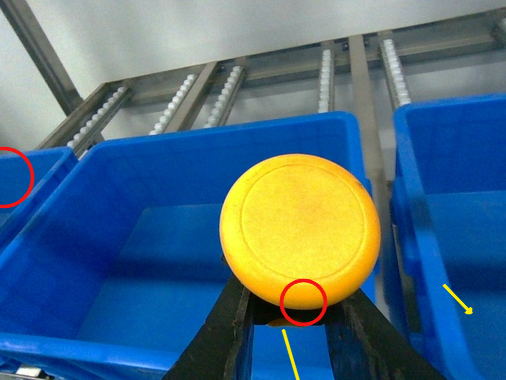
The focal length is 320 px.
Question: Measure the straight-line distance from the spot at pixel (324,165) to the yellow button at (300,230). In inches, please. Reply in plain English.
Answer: It's about 0.7 in.

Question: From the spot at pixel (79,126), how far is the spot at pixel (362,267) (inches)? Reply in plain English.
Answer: The distance is about 45.3 in.

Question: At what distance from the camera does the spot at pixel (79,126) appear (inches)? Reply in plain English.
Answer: Its depth is about 40.1 in.

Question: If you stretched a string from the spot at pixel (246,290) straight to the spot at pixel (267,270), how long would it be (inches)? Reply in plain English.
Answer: Just about 0.6 in.

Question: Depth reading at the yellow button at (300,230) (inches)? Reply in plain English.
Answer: It's roughly 2.7 in from the lens.

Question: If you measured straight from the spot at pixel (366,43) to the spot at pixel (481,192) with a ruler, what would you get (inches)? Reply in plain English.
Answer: 24.2 in

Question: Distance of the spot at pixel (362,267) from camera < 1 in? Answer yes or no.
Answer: no

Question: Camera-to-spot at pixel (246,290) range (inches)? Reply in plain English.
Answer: That's 3.0 in.

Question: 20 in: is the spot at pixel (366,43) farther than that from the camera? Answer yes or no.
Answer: yes

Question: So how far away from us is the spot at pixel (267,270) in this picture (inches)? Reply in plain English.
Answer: I'd say 2.5 in.

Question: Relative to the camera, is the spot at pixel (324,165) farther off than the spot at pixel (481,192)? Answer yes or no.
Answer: no

